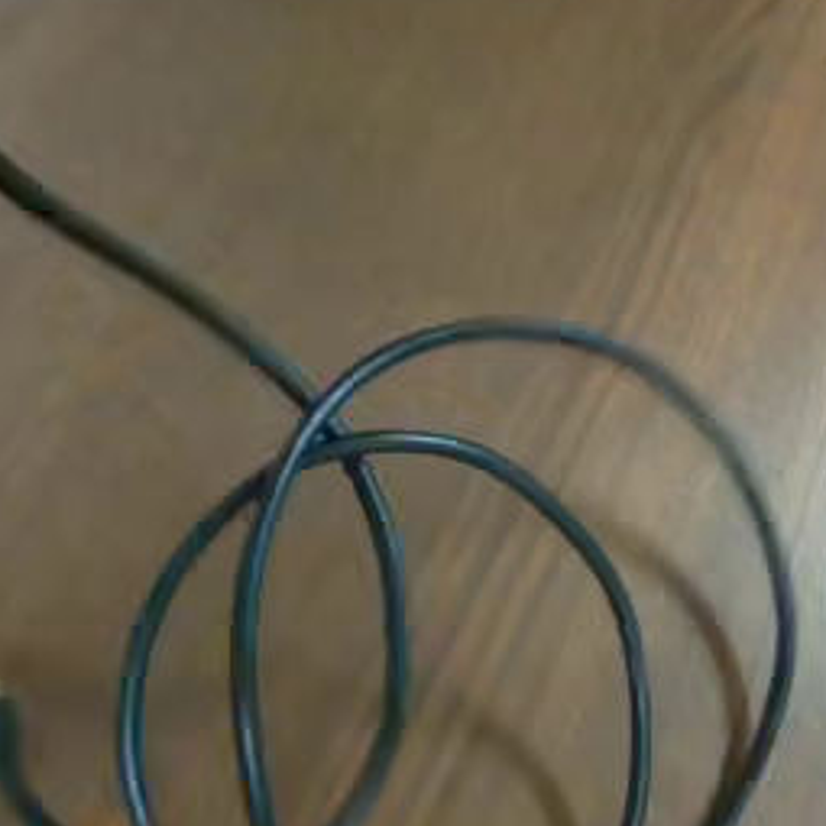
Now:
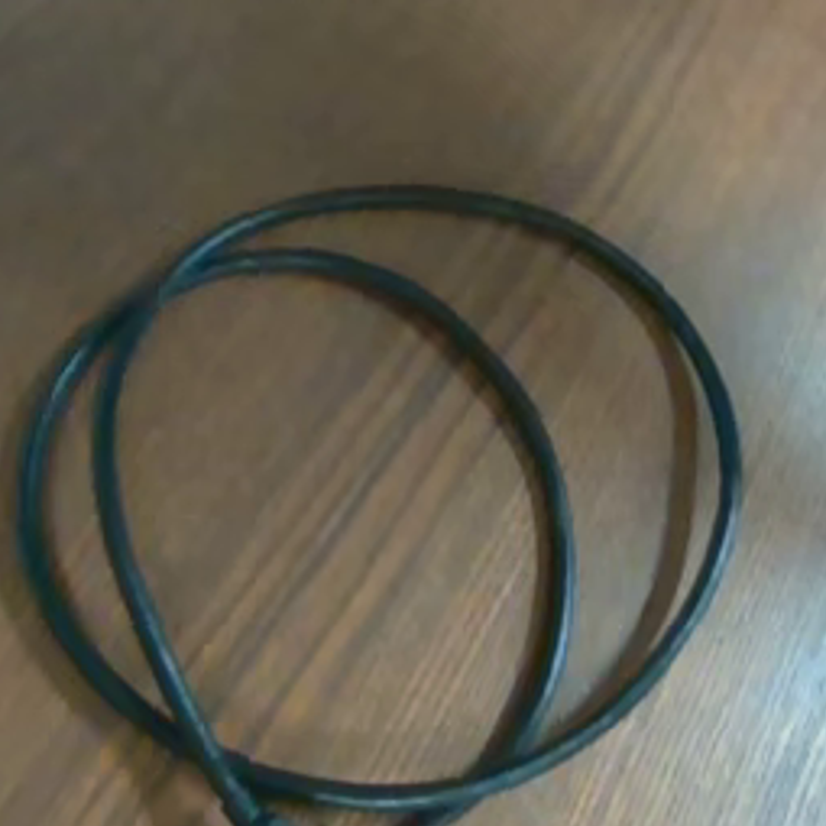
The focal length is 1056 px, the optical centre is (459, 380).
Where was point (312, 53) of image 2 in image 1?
[354, 289]
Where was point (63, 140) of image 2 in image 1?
[163, 398]
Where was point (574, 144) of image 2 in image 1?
[585, 325]
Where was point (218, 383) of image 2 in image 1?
[308, 581]
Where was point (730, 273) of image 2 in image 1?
[737, 415]
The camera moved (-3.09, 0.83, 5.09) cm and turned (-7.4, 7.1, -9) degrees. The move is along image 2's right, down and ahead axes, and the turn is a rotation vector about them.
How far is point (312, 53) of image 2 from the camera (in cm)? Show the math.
Same point in image 1: (354, 289)
Lens distortion: small
With the camera's turn undone = (354, 289) rotated by (7.4, -7.1, 9) degrees = (244, 120)
Disparity in x = 244 - 312 = -68 px
Pixels from centre = 244 - 459 = -215 px
Depth = (focal length * move right - pixels from centre * move ahead) / disparity = (1056 * (-3.09) - (-215) * 5.09) / (-68) = (-3263.04 - (-1094.35)) / (-68) = -2168.69 / (-68) = 31.9 cm
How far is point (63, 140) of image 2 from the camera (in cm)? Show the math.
Same point in image 1: (163, 398)
Lens distortion: small
With the camera's turn undone = (163, 398) rotated by (7.4, -7.1, 9) degrees = (25, 199)
Disparity in y = 199 - 140 = 59 px
Pixels from centre = 199 - 380 = -181 px
Depth = (focal length * move down - pixels from centre * move ahead) / disparity = (1056 * 0.83 - (-181) * 5.09) / 59 = (876.48 - (-921.29)) / 59 = 1797.77 / 59 = 30.5 cm
